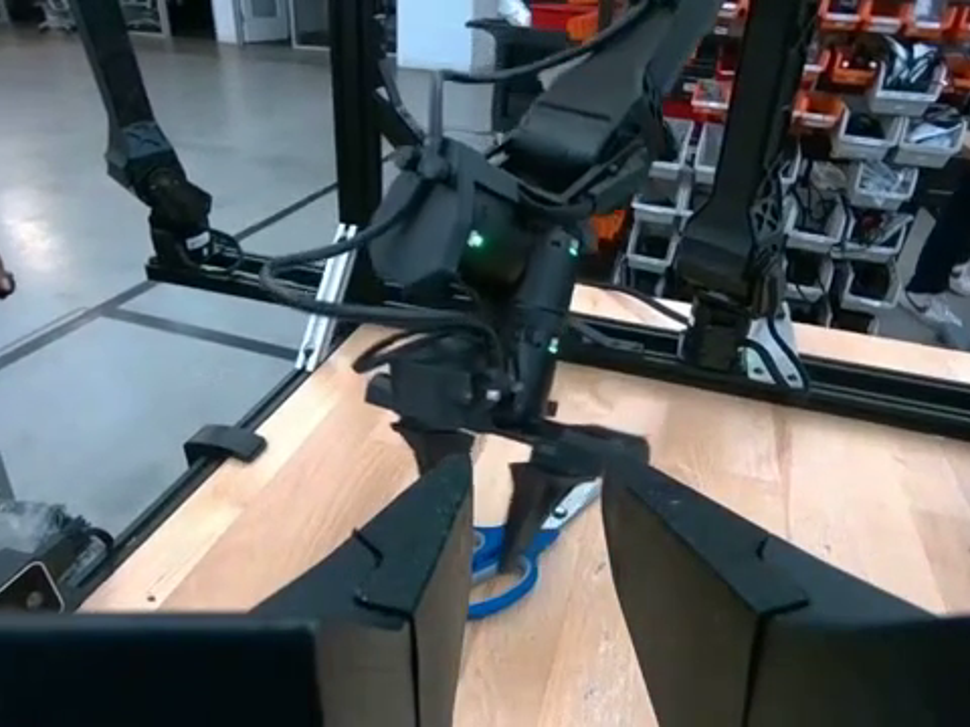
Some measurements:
Am I, at my fingertips, closer than 20 centimeters to the blue scissors? Reply YES or NO. NO
